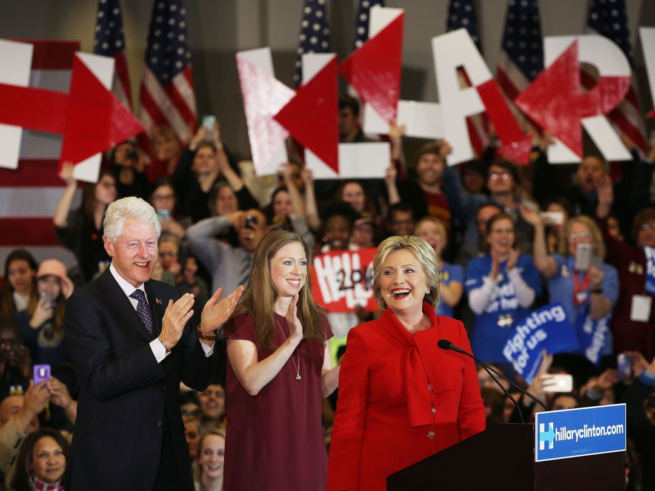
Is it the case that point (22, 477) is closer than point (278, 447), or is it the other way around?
point (278, 447)

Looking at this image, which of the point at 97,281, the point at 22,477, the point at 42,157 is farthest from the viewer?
the point at 42,157

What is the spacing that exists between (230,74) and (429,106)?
3.54 meters

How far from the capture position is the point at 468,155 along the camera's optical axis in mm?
14889

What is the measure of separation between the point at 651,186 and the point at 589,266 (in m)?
2.46

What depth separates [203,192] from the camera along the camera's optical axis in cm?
1407

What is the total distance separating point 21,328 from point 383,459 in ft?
21.4

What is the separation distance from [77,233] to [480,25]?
666 centimetres

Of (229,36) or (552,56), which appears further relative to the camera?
(229,36)

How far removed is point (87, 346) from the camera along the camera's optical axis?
616cm

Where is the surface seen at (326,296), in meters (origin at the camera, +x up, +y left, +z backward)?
(-0.31, 0.00, -12.00)

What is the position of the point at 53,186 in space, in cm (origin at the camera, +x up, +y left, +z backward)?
(45, 205, -1503)

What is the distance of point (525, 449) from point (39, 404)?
5.22 metres

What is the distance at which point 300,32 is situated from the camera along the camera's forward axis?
54.9ft

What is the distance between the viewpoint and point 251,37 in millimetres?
18351

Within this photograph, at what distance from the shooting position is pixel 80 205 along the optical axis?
45.4 ft

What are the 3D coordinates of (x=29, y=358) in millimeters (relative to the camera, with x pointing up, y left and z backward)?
(-647, 1713, -11509)

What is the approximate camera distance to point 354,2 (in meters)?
18.7

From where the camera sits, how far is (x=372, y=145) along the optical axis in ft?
47.1

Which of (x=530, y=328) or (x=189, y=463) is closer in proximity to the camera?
(x=189, y=463)

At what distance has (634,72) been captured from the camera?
1852 centimetres

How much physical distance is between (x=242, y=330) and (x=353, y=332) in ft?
2.35

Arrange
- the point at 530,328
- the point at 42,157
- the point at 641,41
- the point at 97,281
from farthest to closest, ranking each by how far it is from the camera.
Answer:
the point at 641,41, the point at 42,157, the point at 530,328, the point at 97,281
